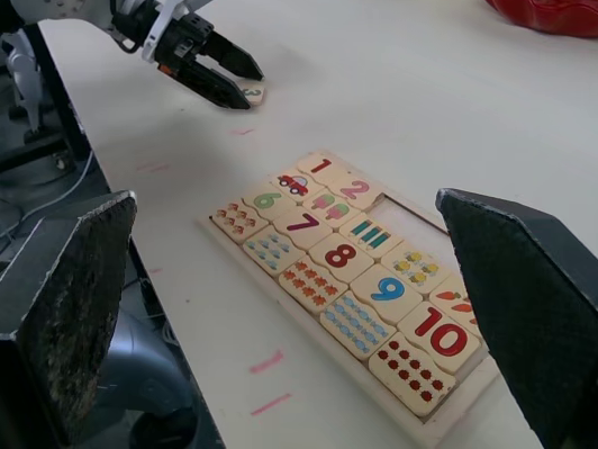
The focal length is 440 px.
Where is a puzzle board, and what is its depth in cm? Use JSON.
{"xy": [355, 262], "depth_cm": 28.0}
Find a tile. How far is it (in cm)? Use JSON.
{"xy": [404, 367], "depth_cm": 22.6}
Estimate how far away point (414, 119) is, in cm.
40.4
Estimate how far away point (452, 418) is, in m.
0.207
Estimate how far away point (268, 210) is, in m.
0.323
